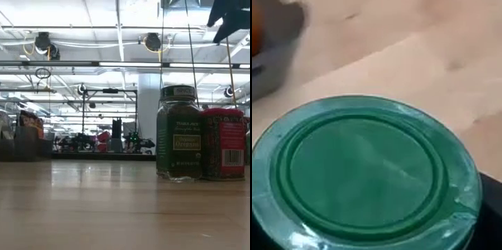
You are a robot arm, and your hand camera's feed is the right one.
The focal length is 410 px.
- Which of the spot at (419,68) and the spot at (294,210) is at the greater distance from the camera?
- the spot at (419,68)
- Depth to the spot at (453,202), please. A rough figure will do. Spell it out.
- eight centimetres
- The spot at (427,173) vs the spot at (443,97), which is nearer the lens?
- the spot at (427,173)
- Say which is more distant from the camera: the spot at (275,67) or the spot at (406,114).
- the spot at (275,67)
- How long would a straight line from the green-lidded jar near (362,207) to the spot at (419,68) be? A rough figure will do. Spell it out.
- twenty-nine centimetres
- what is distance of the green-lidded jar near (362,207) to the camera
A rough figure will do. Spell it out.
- eight centimetres
